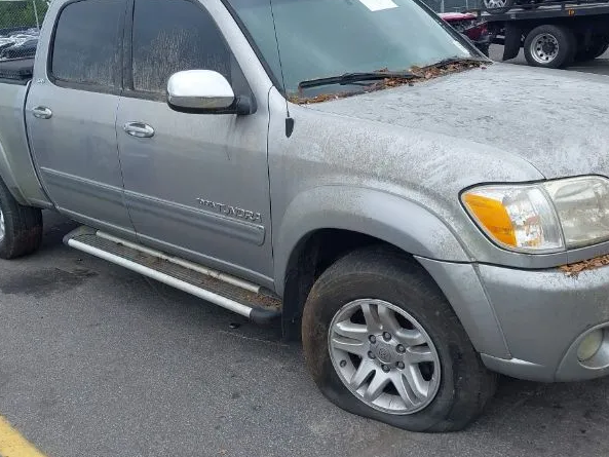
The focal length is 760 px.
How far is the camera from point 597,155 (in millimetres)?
2656

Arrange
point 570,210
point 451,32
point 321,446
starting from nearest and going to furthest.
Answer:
point 570,210, point 321,446, point 451,32

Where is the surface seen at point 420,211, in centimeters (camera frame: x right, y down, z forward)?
(42, -6, 271)

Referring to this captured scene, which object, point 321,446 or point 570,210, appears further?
point 321,446

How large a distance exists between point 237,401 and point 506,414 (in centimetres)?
119

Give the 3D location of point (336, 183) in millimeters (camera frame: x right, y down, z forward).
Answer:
(125, -178, 2973)

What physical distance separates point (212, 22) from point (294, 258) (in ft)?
3.98

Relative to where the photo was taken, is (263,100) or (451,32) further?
(451,32)

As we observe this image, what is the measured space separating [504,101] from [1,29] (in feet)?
69.3

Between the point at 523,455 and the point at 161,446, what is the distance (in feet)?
4.76

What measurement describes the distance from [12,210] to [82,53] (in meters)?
1.46

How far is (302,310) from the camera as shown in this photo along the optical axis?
3.49m

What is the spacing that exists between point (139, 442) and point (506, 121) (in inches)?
78.3

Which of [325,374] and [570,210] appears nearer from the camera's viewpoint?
[570,210]

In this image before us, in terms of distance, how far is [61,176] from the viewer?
457 centimetres

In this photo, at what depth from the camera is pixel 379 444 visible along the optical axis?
3085 mm

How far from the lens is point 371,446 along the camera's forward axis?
10.1 feet

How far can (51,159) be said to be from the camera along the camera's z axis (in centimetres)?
459

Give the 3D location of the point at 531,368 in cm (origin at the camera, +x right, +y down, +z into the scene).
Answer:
(79, 49, 267)

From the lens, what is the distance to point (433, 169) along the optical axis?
2692 mm

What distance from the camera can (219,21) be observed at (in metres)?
3.53

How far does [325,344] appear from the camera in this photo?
10.7 ft

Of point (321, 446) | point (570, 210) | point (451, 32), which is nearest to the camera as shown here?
point (570, 210)
